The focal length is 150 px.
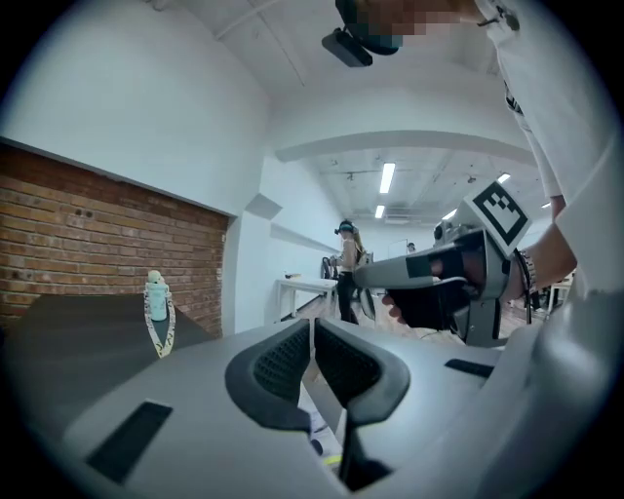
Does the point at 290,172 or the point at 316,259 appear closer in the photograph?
the point at 290,172

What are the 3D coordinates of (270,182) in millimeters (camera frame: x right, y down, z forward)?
(-411, -632, 1415)

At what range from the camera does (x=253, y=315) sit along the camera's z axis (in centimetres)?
148.6

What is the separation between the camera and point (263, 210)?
1503 mm

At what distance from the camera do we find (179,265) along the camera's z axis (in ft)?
3.07

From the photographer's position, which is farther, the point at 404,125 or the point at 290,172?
the point at 290,172

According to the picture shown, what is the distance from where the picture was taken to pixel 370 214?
619.6 centimetres

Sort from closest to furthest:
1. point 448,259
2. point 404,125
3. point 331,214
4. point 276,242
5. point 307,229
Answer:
1. point 448,259
2. point 404,125
3. point 276,242
4. point 307,229
5. point 331,214

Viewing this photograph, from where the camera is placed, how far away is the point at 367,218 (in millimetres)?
6440

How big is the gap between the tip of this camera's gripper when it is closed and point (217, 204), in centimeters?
134.5

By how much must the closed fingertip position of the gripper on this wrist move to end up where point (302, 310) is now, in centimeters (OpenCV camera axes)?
(-19.2, 141.0, 301.1)

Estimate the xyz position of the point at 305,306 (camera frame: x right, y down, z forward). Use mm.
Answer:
(-130, 1502, 3426)

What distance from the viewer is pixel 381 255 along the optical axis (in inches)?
237.05

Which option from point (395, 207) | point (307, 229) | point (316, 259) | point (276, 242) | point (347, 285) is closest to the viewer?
point (347, 285)

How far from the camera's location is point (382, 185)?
10.760 ft

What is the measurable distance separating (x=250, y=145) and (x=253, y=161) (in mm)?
230

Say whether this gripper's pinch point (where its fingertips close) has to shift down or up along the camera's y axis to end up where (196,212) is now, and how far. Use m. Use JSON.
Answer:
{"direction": "up", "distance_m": 0.322}

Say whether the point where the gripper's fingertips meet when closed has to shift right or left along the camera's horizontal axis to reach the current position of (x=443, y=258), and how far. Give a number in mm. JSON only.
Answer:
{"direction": "right", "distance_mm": 110}

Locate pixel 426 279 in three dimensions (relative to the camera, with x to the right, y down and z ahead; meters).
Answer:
(0.097, 0.029, 0.105)

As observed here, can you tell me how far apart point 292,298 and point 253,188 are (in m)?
2.08

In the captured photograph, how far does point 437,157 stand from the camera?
7.793 feet

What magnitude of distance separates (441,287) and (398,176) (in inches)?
172.94

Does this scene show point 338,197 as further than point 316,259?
Yes

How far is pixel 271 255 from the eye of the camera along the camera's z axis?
2125mm

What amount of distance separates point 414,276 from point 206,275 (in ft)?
4.93

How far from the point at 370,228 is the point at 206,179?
642.9cm

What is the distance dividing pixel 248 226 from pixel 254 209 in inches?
7.51
